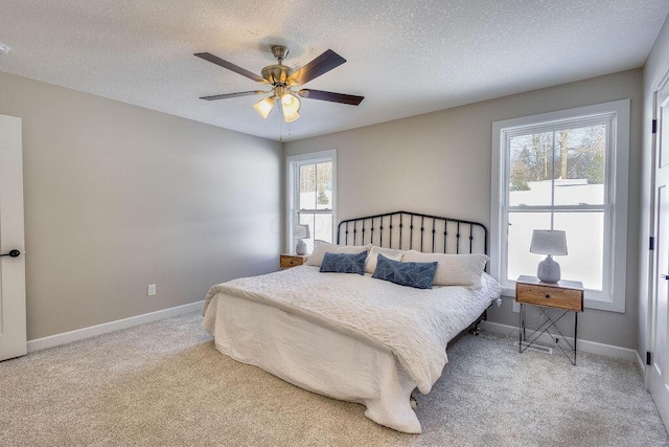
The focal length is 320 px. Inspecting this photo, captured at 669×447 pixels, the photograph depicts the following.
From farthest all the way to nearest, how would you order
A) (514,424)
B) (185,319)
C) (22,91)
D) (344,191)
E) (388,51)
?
(344,191) > (185,319) > (22,91) > (388,51) > (514,424)

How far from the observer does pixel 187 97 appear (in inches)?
135

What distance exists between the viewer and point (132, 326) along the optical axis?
12.0ft

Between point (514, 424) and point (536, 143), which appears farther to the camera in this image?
point (536, 143)

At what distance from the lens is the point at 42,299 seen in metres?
3.08

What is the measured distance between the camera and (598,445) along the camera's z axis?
180cm

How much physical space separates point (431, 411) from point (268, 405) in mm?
1083

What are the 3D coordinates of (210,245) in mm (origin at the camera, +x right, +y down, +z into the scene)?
(-1734, 307, 4480)

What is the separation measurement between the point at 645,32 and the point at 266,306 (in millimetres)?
3407

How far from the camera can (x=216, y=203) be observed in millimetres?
4539

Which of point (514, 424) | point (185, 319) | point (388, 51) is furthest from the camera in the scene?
point (185, 319)

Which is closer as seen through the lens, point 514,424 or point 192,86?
point 514,424

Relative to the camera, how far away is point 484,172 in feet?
11.6

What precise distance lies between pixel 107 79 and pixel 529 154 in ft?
13.8

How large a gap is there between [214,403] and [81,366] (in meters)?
1.41

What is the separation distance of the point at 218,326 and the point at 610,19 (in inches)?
149

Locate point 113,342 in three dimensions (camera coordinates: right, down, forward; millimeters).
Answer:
(-2210, 1191, 3199)

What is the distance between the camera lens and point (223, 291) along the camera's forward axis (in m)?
2.99

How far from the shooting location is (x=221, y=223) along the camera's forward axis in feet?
15.1

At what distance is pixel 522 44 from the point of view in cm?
236

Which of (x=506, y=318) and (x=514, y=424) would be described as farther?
(x=506, y=318)

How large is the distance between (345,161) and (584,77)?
2.81m

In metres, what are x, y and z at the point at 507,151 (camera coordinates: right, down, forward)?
(1.87, -0.78, 3.46)
